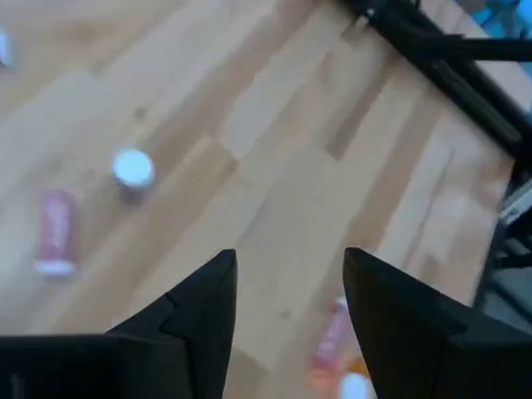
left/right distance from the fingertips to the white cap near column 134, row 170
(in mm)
Looks like 99 mm left.
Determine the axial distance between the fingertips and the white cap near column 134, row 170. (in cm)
Around 15.5 cm to go.
